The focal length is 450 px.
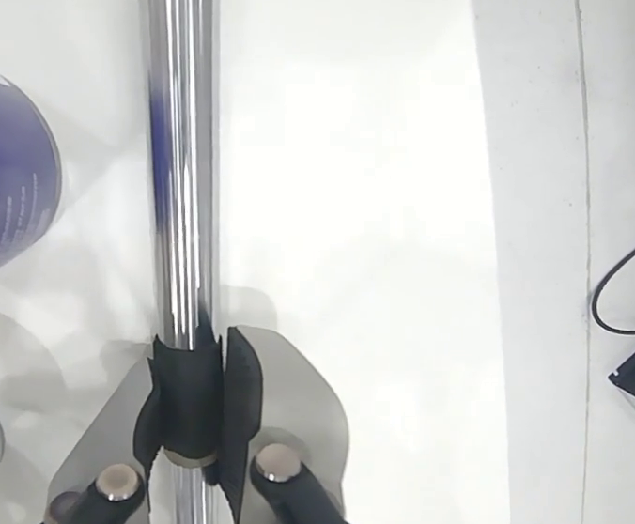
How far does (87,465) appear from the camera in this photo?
76 millimetres

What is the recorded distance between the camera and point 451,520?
166mm

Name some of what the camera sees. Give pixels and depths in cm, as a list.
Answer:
- thin chrome rod [181, 127]: 9.2 cm

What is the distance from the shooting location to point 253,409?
9.3 centimetres

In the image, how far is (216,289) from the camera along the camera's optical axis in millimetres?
107

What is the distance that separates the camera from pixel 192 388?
0.344 feet

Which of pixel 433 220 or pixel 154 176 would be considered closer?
pixel 154 176

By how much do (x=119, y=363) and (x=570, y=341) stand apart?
37.37 inches

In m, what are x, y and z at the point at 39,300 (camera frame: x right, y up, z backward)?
(-0.074, -0.010, -0.109)

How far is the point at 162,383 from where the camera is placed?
4.13 inches

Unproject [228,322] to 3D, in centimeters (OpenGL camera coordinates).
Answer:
(-2.5, -1.8, -12.5)

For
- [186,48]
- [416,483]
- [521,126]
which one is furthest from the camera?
[521,126]

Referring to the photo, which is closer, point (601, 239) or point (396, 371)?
point (396, 371)

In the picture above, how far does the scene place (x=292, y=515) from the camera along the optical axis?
0.072 meters

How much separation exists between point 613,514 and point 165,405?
1222mm

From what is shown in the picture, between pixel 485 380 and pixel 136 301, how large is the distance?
0.109 meters

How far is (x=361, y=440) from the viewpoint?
14.7 cm

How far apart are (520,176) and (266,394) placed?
0.822m
